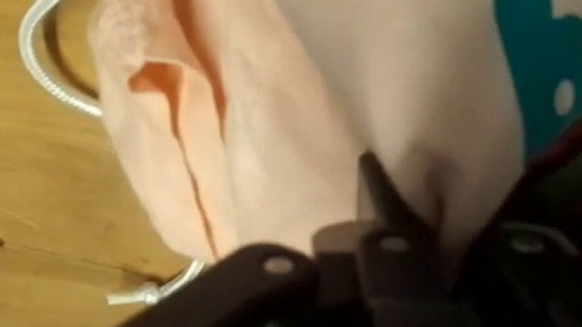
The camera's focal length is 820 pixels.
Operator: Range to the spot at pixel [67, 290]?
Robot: 40.3 centimetres
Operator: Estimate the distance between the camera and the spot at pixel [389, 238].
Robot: 13.1 centimetres
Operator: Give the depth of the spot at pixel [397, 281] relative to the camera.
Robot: 11.7 centimetres
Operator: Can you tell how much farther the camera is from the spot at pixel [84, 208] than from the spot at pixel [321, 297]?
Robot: 23.8 centimetres
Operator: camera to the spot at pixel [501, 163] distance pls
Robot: 15.1 centimetres
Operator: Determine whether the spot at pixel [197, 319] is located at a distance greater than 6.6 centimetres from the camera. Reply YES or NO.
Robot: YES
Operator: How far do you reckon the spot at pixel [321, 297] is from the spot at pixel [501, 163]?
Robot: 4.8 centimetres
